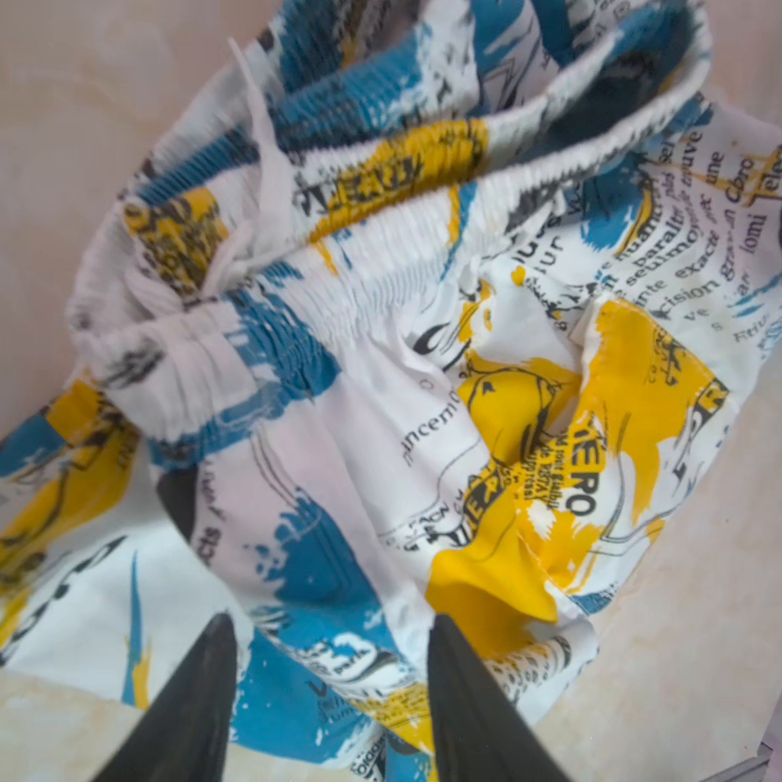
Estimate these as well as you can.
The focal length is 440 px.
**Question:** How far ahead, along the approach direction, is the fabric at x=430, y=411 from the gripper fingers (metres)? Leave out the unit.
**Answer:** 0.048

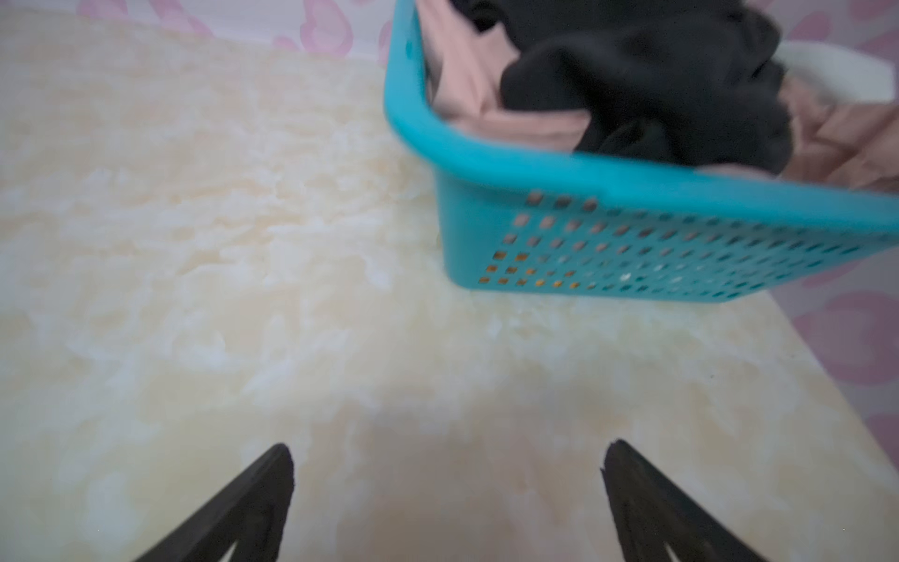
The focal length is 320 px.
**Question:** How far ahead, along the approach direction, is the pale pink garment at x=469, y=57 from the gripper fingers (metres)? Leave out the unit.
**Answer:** 0.073

